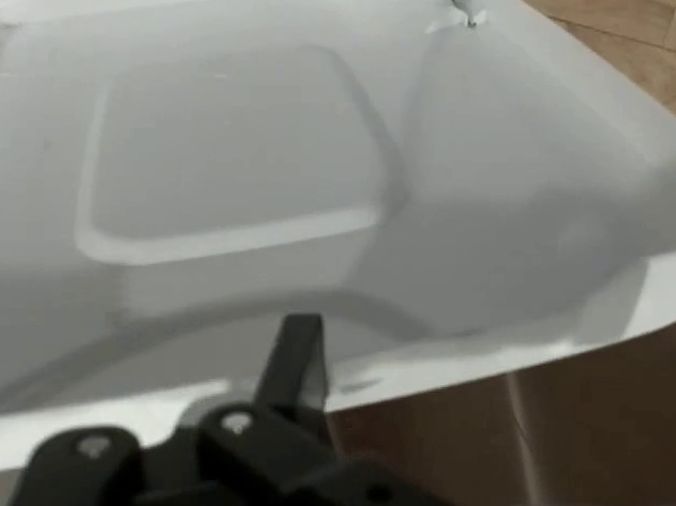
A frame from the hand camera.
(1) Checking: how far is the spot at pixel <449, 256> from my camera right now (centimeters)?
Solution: Looks like 23cm.
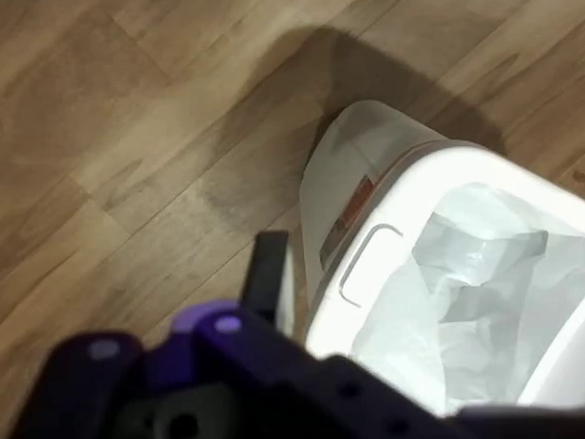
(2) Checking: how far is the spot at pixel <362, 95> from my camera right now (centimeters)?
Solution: Looks like 122cm.
